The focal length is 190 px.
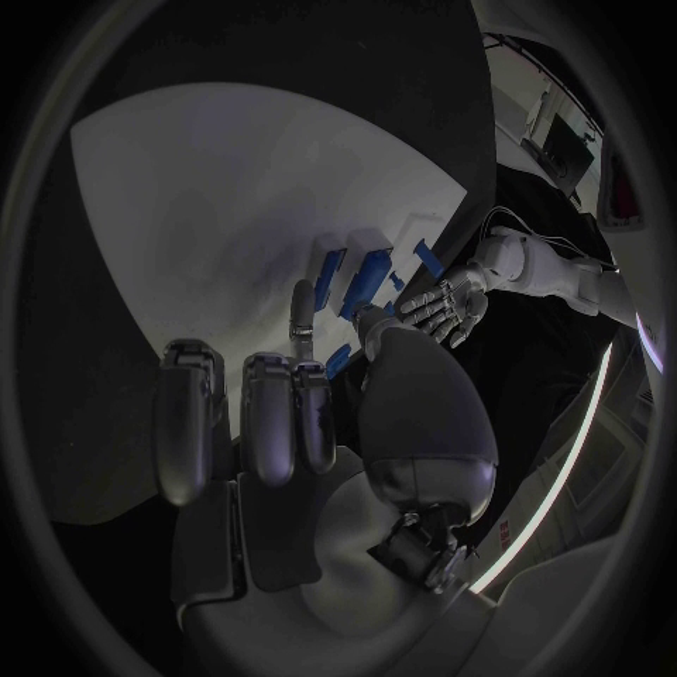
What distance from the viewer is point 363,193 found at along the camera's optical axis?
0.366 feet

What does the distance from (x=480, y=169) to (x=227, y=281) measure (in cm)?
36.9

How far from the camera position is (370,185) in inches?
4.29

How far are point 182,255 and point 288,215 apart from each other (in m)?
0.05

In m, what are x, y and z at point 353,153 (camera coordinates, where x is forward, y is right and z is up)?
(0.084, 0.011, 0.080)

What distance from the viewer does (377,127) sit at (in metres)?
0.08

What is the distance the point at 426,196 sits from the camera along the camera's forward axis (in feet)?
0.53

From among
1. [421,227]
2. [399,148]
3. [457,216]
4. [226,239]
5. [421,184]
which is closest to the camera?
[226,239]

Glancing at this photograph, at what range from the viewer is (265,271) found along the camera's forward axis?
107 mm

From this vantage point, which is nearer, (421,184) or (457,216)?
(421,184)

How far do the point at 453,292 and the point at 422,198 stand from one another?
0.24 metres

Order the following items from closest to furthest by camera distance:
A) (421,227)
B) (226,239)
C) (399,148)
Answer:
(226,239), (399,148), (421,227)

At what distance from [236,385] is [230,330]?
0.07 m

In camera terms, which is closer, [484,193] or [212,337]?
[212,337]

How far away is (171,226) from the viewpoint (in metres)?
0.05

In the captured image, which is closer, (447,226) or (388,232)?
(388,232)

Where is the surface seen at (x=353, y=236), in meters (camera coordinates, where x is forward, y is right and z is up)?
(0.137, 0.015, 0.062)

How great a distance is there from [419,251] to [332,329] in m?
0.14

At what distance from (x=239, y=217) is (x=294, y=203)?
1.13 inches

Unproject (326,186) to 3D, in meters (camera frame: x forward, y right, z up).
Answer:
(0.091, -0.004, 0.066)

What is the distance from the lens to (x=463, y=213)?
0.969ft

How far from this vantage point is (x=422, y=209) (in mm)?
175

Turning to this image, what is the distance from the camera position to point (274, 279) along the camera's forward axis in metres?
0.12
